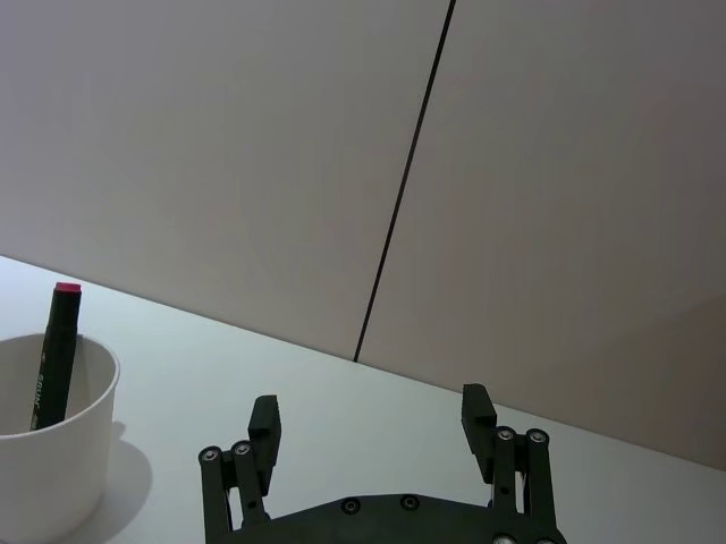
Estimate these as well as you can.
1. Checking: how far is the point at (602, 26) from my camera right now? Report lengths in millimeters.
About 398 mm
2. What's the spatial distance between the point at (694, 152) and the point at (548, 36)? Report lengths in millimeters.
About 181 mm
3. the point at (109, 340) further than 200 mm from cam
Yes
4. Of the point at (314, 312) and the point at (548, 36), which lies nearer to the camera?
The point at (548, 36)
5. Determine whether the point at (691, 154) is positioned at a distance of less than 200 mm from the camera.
No
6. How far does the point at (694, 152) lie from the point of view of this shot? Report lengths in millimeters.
About 425 mm
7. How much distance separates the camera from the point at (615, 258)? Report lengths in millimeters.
About 480 mm
